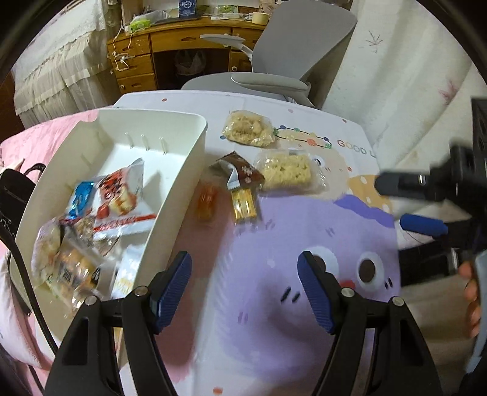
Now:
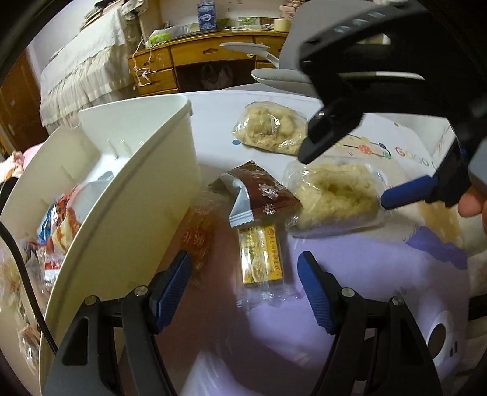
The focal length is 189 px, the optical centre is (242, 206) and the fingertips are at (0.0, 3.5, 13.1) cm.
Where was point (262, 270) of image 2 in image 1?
[245, 211]
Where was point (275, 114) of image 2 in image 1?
[250, 120]
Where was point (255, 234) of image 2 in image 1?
[240, 193]
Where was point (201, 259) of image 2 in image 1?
[210, 211]
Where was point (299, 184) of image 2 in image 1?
[263, 167]
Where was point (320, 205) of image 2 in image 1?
[274, 178]
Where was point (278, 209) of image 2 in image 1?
[252, 180]
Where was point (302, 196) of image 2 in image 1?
[264, 173]
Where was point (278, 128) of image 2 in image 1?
[251, 129]
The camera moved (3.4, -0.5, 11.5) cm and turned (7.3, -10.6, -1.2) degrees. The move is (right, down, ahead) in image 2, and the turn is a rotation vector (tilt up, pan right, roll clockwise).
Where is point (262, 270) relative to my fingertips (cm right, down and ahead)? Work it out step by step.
Match in image 1: (245, 211)
Lens distortion: too large to triangulate
Depth ≈ 11.6 cm
Right of the camera ≈ 1.3 cm
Down from the camera ≈ 4.1 cm
Offset = (right, down, depth) − fingertips = (1.3, 4.1, 11.6) − (0.0, 3.5, 13.1) = (1.3, 0.6, -1.5) cm
If I closed now, would that point be between the fingertips? yes
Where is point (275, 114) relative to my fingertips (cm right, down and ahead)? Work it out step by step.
Match in image 1: (250, 120)
Lens distortion: large, but it has little effect on this depth
Corrected for the turn = (250, 120) rotated by (-7.3, 10.6, 1.2) degrees = (286, 146)
Disparity in y = 146 − 114 = 32 px
Pixels from centre = 146 − 206 = -60 px
Depth = (focal length × move down − pixels from centre × move ahead) ÷ disparity = (189 × (-0.5) − (-60) × 11.5) ÷ 32 = (-94.5 − (-690)) ÷ 32 = 595.5 ÷ 32 = 18.6 cm
Right of the camera ≈ 3.6 cm
Down from the camera ≈ -10.1 cm
Offset = (right, down, depth) − fingertips = (3.6, -10.1, 18.6) − (0.0, 3.5, 13.1) = (3.6, -13.6, 5.5) cm
If I closed now, would that point be between the fingertips? no
